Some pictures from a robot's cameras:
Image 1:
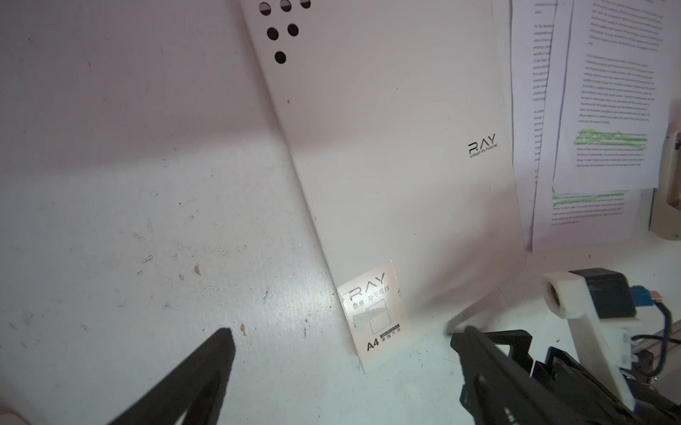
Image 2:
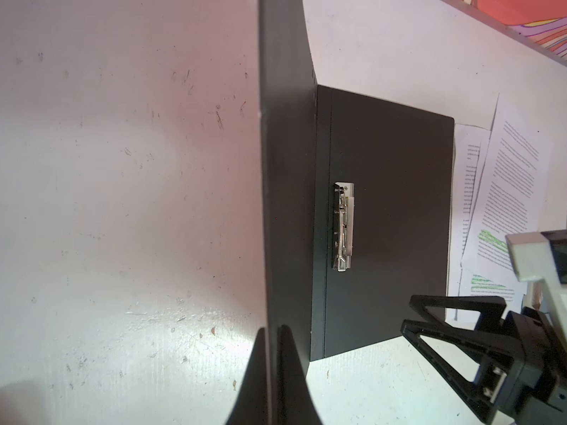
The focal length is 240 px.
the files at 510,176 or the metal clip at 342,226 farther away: the files
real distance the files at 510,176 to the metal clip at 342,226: 0.403m
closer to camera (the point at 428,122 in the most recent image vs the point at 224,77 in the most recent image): the point at 224,77 in the most recent image
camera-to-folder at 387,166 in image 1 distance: 0.227m
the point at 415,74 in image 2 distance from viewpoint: 0.348m
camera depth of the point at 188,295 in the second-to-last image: 0.194m
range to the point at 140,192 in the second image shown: 0.202m
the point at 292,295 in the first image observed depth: 0.220m
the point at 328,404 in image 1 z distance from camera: 0.249m
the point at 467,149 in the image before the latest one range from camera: 0.253m
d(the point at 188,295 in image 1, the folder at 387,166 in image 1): 0.201m
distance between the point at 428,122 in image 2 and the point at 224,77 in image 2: 0.300m
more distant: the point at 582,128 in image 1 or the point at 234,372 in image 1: the point at 582,128 in image 1
